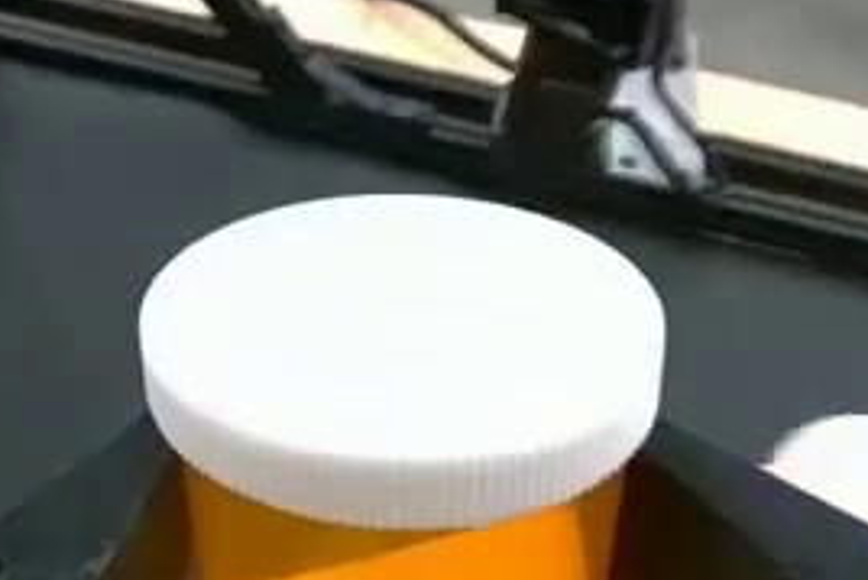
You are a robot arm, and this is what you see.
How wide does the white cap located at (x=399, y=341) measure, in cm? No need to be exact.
4 centimetres
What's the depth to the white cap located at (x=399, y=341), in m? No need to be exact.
0.09 metres
